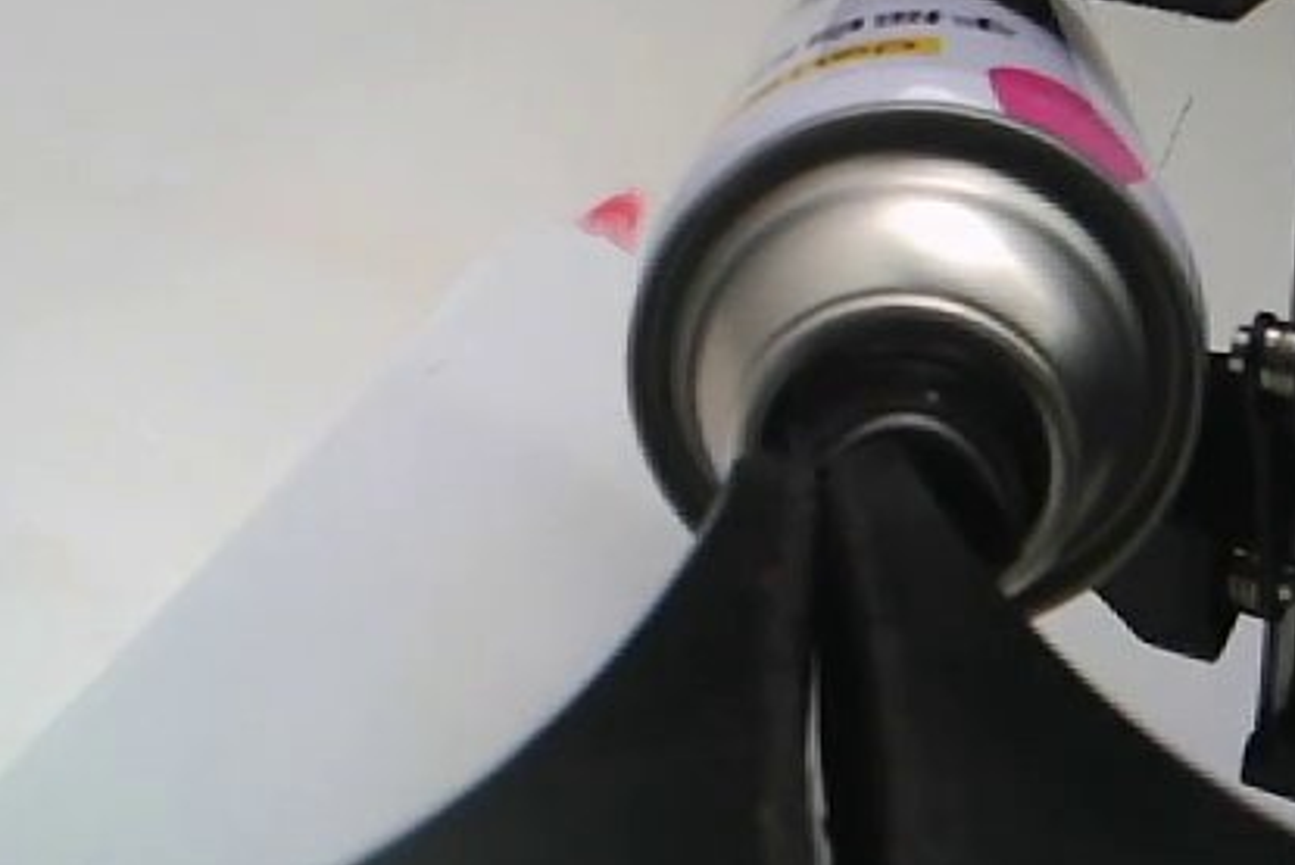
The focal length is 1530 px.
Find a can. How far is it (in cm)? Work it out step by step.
Pixel: (922, 238)
Edge pixels: (666, 212), (1206, 341)
Size in pixels = √((1206 − 666)² + (341 − 212)²) = 555 px
Real size ≈ 5.4 cm
Depth = focal length × real size ÷ size in pixels = 1530 × 5.4 ÷ 555 = 14.9 cm
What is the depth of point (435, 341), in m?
0.35
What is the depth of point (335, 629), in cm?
29.3
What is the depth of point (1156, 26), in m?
0.55
